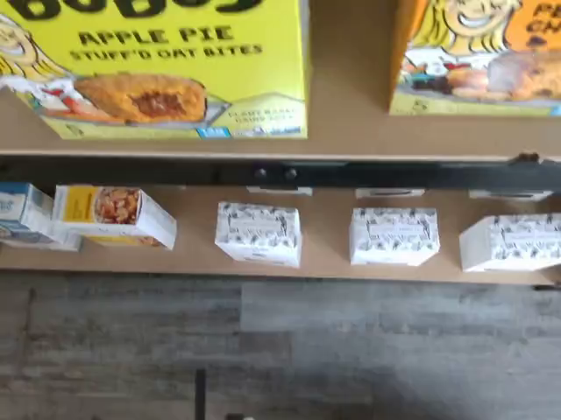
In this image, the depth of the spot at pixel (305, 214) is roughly 987 mm.
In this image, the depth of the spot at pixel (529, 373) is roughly 959 mm.
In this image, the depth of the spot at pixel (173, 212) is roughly 1010 mm.
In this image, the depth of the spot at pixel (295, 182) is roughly 364 mm.
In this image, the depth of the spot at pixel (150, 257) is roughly 994 mm.
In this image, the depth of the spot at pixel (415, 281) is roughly 1012 mm.
